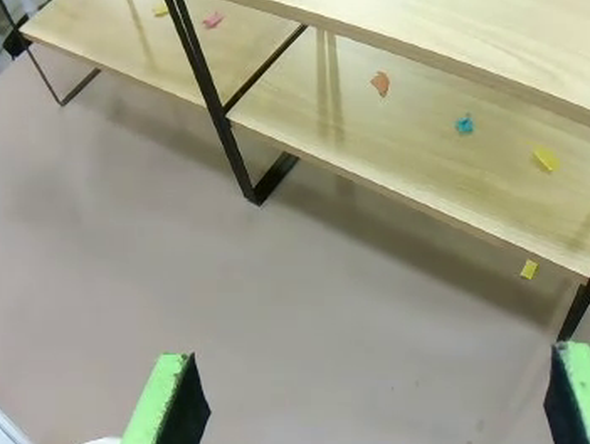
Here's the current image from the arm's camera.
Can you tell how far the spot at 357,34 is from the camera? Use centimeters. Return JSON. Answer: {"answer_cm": 40.9}
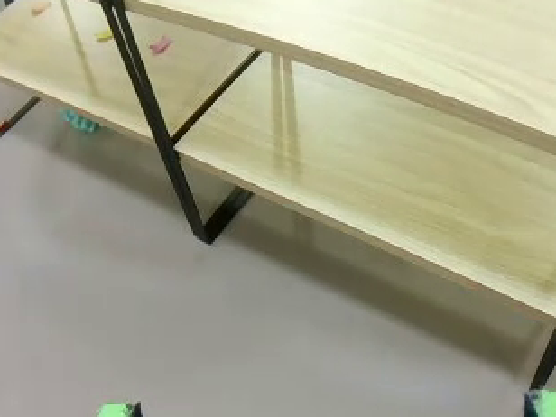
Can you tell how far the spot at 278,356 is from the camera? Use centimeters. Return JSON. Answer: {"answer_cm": 65.4}
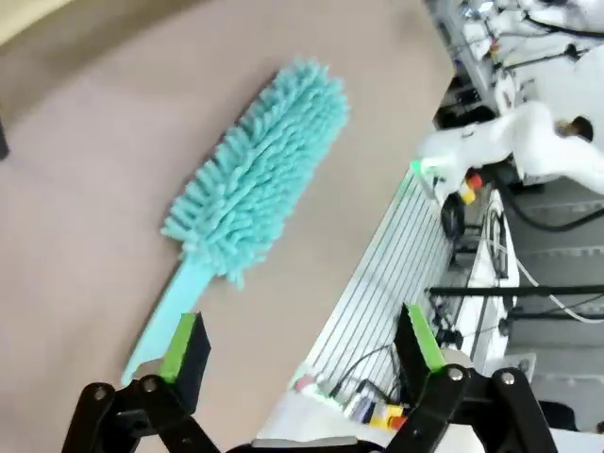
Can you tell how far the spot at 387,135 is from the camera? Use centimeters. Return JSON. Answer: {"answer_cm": 58.5}
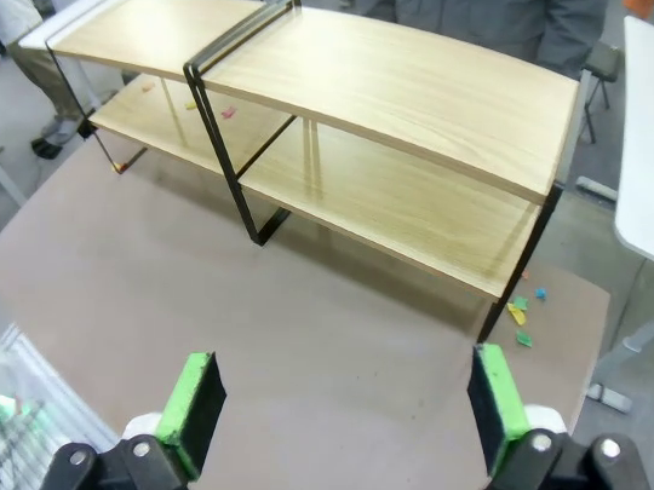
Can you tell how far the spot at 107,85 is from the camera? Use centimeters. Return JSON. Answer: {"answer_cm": 226.8}
